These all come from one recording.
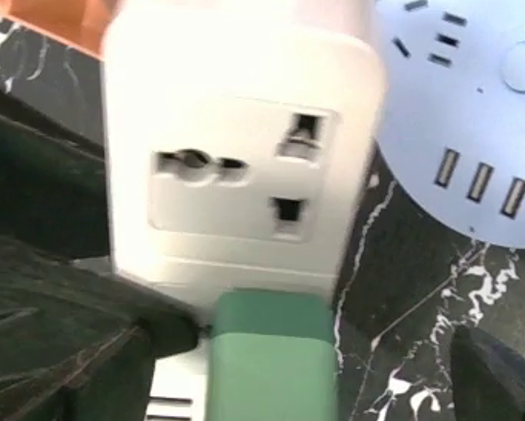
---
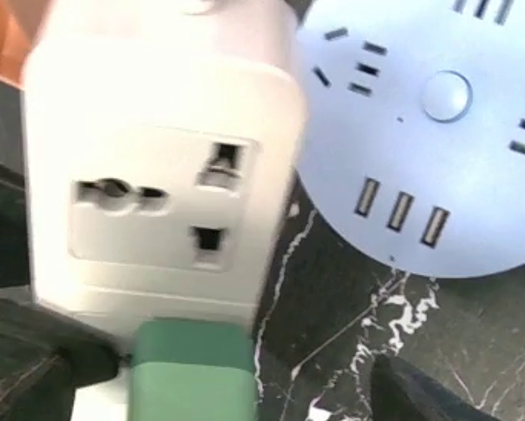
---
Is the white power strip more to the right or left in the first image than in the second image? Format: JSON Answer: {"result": "right"}
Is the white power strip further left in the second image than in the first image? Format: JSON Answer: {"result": "yes"}
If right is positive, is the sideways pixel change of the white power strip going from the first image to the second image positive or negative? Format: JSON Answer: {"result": "negative"}
